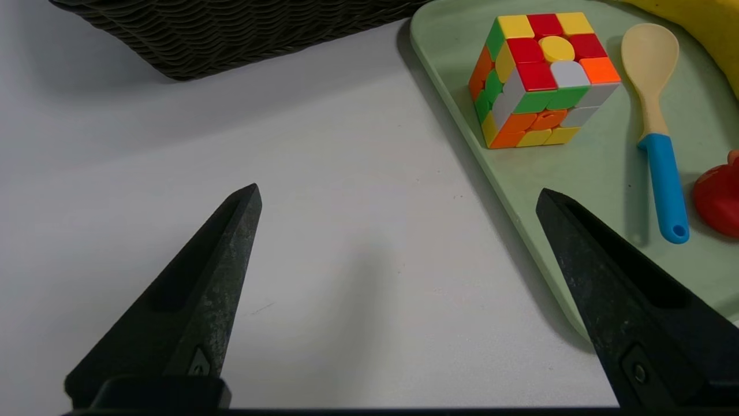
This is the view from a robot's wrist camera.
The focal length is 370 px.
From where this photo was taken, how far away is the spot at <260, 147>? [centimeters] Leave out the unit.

23.6

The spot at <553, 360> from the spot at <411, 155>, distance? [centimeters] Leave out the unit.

14.0

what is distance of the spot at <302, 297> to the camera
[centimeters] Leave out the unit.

19.9

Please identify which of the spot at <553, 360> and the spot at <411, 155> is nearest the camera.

spot at <553, 360>

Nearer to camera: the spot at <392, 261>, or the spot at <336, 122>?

spot at <392, 261>

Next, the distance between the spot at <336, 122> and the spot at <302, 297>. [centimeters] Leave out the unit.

11.6

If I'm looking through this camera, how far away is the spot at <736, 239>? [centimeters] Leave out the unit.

22.2

